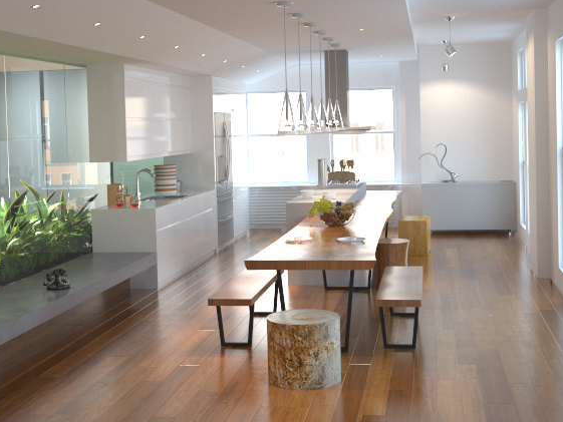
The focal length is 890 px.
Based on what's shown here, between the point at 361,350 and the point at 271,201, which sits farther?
the point at 271,201

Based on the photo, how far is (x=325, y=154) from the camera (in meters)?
13.7

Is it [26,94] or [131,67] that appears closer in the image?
[26,94]

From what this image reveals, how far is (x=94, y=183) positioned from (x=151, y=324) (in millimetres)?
2297

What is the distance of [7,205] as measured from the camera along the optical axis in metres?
7.30

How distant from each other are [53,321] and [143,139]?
9.02 ft

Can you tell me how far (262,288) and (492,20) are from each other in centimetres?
465

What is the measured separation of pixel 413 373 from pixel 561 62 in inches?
151

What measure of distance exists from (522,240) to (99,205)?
562 cm

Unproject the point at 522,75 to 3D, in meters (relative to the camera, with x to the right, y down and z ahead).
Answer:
(3.21, -1.80, 11.72)

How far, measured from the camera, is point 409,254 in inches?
422

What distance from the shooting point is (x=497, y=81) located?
12658 millimetres

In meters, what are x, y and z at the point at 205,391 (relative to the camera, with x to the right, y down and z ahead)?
(-0.46, 1.10, 5.51)

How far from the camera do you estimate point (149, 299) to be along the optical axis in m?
8.49

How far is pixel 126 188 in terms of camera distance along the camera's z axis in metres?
9.87

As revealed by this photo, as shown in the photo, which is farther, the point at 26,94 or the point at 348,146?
the point at 348,146

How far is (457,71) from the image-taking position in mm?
12735

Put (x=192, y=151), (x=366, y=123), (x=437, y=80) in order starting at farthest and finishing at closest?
(x=366, y=123), (x=437, y=80), (x=192, y=151)

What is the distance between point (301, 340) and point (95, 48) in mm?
3191

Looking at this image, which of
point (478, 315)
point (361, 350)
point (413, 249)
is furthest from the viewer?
point (413, 249)

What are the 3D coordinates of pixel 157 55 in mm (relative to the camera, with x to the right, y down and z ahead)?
(-1194, -1493, 8482)

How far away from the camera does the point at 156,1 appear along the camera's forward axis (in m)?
6.33

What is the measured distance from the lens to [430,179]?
1296 centimetres
